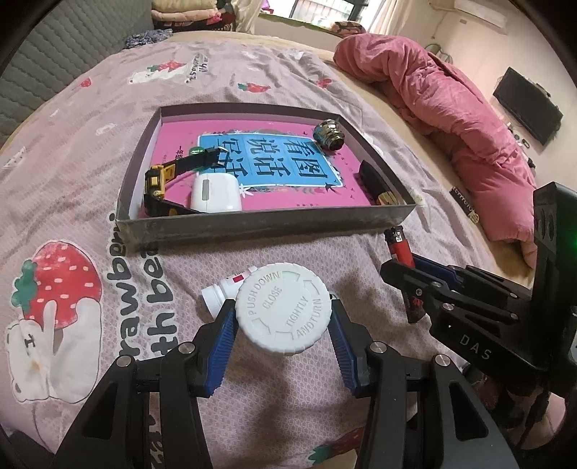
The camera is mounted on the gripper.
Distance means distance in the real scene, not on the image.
Q1. Please give distance of the spot at pixel (242, 97) from the spot at pixel (343, 287).
A1. 377 mm.

Q2. The spot at pixel (294, 121) is how far from the camera?
A2. 330 mm.

Q3. I'd like to know which is nearer the camera: the spot at pixel (315, 191) or the spot at pixel (343, 287).
A3. The spot at pixel (343, 287).

Q4. Is the spot at pixel (204, 307) further back in the scene than the spot at pixel (263, 200)?
A4. No.

Q5. Which one is more in the foreground, the spot at pixel (242, 97) or the spot at pixel (223, 224)?
A5. The spot at pixel (223, 224).

Q6. distance the spot at pixel (223, 224) and the spot at pixel (204, 307)
A6. 66 mm.

